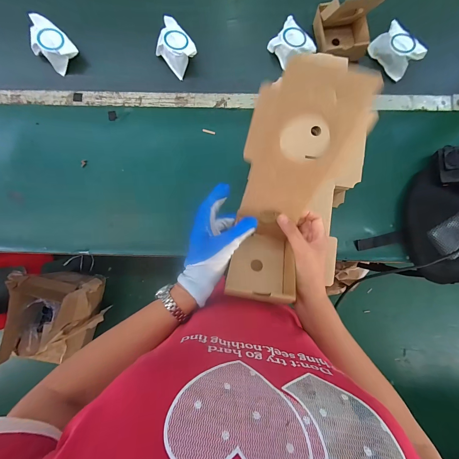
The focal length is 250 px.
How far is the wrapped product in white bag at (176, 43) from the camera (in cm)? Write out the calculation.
Edge pixels: (164, 15), (182, 80)
Actual size: about 15.8 cm
Apparent size = sqrt((182 - 164)^2 + (80 - 15)^2) = 67 px
Depth = focal length * actual size / apparent size = 250 * 15.8 / 67 = 59.0 cm
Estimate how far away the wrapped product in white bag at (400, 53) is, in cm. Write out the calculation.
Edge pixels: (371, 41), (404, 74)
Actual size: about 11.0 cm
Apparent size = sqrt((404 - 371)^2 + (74 - 41)^2) = 47 px
Depth = focal length * actual size / apparent size = 250 * 11.0 / 47 = 58.5 cm
